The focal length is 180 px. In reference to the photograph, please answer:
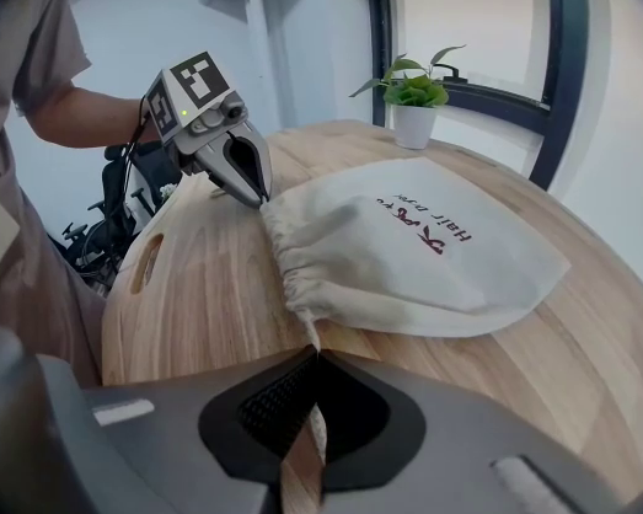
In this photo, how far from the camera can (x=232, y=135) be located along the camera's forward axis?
194mm

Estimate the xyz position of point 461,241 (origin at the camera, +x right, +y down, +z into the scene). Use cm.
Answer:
(13.2, -1.5, 15.0)

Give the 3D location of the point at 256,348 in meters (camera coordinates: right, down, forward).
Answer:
(-0.045, 0.063, 0.115)

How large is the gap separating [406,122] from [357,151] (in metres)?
0.13

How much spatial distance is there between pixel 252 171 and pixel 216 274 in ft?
0.48

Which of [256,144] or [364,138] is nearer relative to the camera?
[256,144]

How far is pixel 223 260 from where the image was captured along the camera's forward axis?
0.592 feet

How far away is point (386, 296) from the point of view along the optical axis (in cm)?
12.8

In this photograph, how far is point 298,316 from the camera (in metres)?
0.13

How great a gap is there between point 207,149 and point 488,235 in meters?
0.32

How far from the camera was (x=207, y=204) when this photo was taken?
0.922 ft

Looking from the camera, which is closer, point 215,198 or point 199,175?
point 215,198

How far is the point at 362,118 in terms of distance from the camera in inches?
36.84

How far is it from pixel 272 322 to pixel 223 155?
195mm

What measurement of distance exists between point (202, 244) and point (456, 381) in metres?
0.27

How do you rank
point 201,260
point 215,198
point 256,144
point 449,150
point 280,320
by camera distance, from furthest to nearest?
point 449,150 > point 215,198 > point 256,144 > point 201,260 > point 280,320

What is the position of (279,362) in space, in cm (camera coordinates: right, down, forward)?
(-2.1, 5.3, 8.5)

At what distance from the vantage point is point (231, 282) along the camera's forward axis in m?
0.16

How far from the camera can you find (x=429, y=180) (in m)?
0.24

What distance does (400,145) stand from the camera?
15.26 inches

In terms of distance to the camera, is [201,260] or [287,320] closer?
[287,320]

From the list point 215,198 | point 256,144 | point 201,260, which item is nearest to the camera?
point 201,260

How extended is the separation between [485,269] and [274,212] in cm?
21.5
